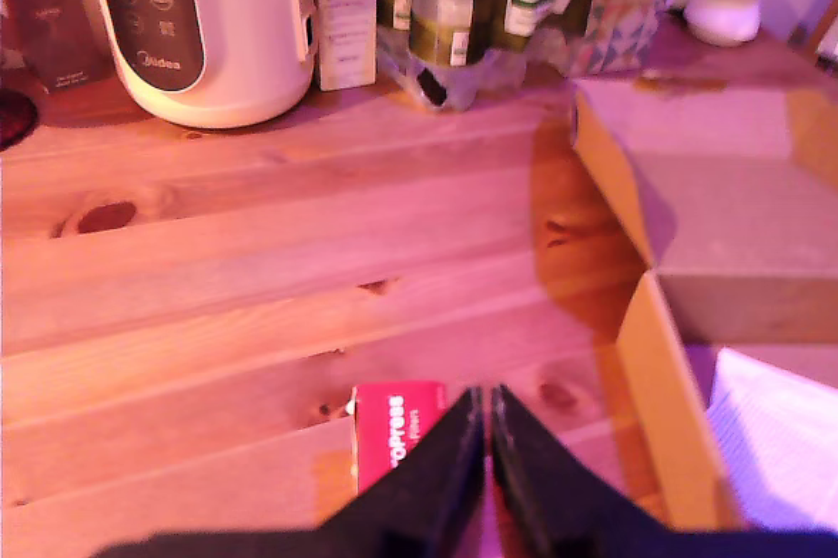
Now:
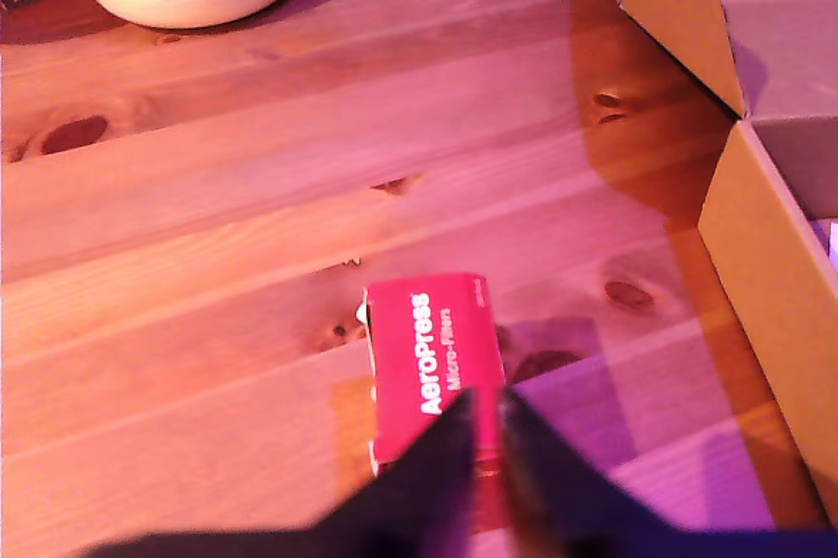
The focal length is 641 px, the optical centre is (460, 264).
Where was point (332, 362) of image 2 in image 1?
[317, 436]
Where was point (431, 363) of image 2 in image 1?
[401, 451]
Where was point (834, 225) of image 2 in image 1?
[723, 351]
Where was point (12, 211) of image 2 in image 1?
[51, 283]
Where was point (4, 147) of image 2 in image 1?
[45, 224]
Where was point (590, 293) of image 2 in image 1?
[528, 392]
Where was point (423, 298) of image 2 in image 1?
[398, 399]
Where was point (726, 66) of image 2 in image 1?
[639, 224]
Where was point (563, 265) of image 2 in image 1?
[508, 367]
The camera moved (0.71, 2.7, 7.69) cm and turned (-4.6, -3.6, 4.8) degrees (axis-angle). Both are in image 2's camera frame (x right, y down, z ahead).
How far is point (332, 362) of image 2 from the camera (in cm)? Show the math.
In image 1: (317, 436)
Lens distortion: small
Corrected for the turn = (317, 436) rotated by (4.6, 3.6, -4.8) degrees = (373, 390)
Disparity in x = 373 - 332 = 41 px
Pixels from centre = 373 - 460 = -87 px
Depth = (focal length * move right - pixels from centre * move ahead) / disparity = (641 * 0.71 - (-87) * 7.69) / 41 = (455.11 - (-669.03)) / 41 = 1124.14 / 41 = 27.4 cm
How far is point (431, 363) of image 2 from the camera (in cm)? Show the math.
In image 1: (401, 451)
Lens distortion: small
Corrected for the turn = (401, 451) rotated by (4.6, 3.6, -4.8) degrees = (456, 398)
Disparity in y = 398 - 363 = 35 px
Pixels from centre = 398 - 264 = 134 px
Depth = (focal length * move down - pixels from centre * move ahead) / disparity = (641 * 2.7 - 134 * 7.69) / 35 = (1730.7 - 1030.46) / 35 = 700.24 / 35 = 20.0 cm
